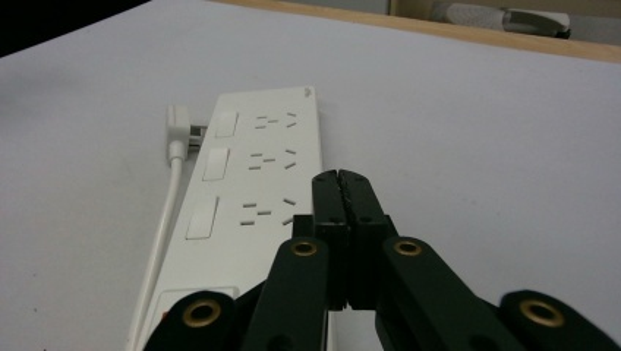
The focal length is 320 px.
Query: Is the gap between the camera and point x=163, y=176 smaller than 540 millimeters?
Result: Yes.
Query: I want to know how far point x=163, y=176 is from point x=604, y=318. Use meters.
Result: 0.275 meters.
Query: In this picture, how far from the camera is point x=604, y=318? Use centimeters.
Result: 14.8 centimeters.
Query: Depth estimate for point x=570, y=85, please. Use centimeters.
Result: 28.3 centimeters.
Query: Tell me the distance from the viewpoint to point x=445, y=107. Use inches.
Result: 10.8 inches.
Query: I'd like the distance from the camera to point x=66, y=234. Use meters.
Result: 0.210 meters.
